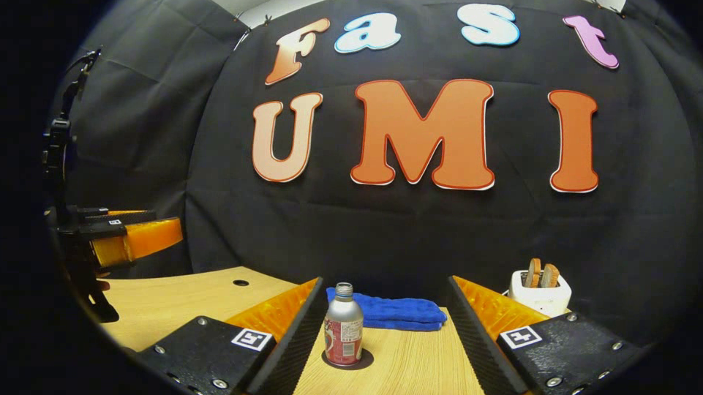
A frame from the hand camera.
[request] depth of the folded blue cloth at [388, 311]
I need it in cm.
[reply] approx. 47.7 cm
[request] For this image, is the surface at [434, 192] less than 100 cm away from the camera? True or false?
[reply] true
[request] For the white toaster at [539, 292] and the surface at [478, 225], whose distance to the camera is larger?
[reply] the surface at [478, 225]
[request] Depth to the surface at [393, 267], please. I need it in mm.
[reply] approx. 552 mm
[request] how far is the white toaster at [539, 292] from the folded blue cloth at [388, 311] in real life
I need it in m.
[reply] approx. 0.328 m
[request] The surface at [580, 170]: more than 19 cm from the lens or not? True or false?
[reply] true
